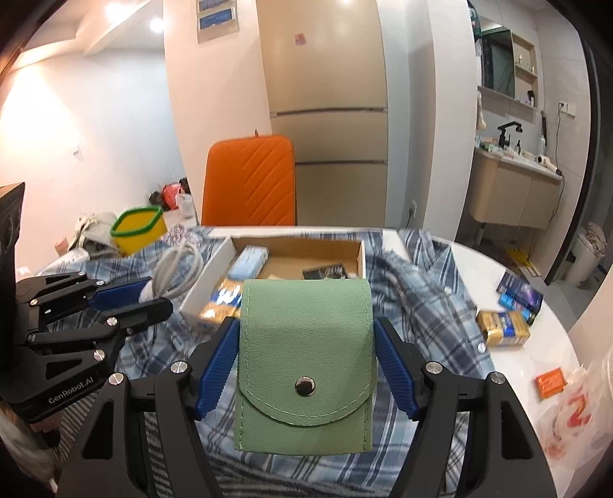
Prompt: What distance is the spot at (364,91) from the camera at? Give it in centimetres. Round it. Number only.
Response: 77

Prompt: What is the Euclidean distance between the spot at (217,148) and the spot at (290,273)? Give it in centimetres. Round it. Number only.
Response: 56

Prompt: How far does the camera sit from the spot at (391,191)? Give it in centimetres. Round it. Number only.
Response: 155

Prompt: What's the distance to the spot at (463,350) from the camera position? Give it in centimetres. Round it. Number only.
Response: 20

Prompt: Camera distance of the spot at (473,136)? Give it in centimetres. Round it. Number only.
Response: 83

Prompt: camera to the spot at (333,290) distance pls
Give it in centimetres. Round it. Number only.
Response: 12

